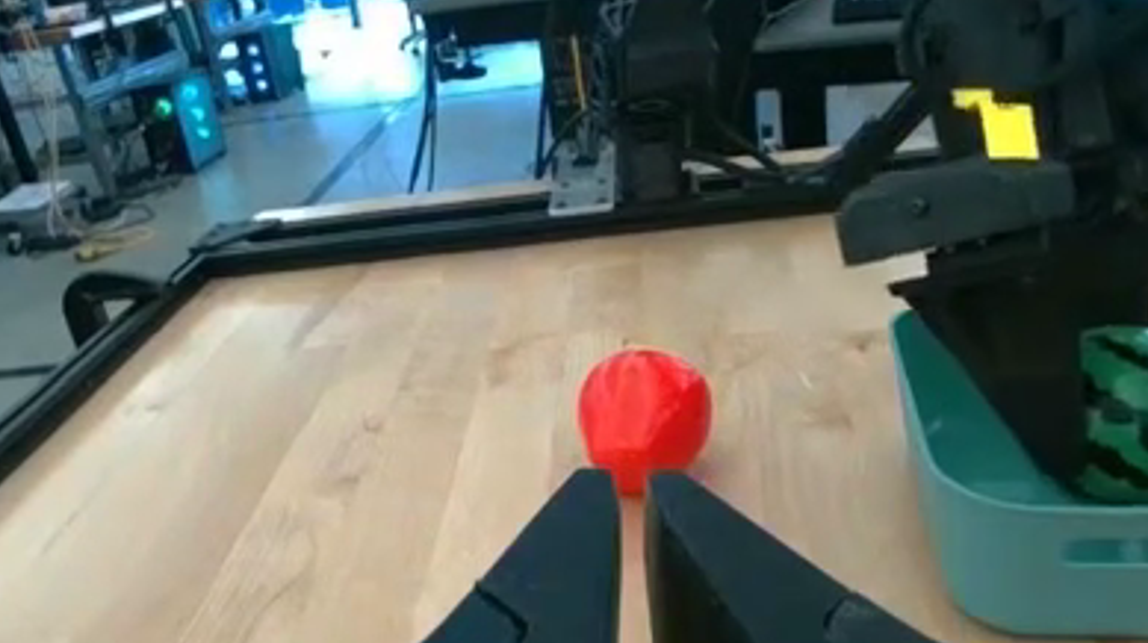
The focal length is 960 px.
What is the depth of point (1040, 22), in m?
0.290
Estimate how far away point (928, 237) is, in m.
0.261
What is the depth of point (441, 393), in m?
0.543
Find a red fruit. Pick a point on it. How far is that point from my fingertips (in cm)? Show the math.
Where the fingertips would meet: pixel (636, 521), depth ≈ 11.0 cm
Red fruit: pixel (647, 390), depth ≈ 41.4 cm
Ahead = object depth - fingertip depth = 41.4 - 11.0 = 30.4 cm
Right of the fingertips ≈ 3.3 cm
Down from the fingertips ≈ -0.3 cm
Straight-line distance = sqrt(ahead^2 + right^2 + down^2) = sqrt(30.4^2 + 3.3^2 + (-0.3)^2) = 30.6 cm
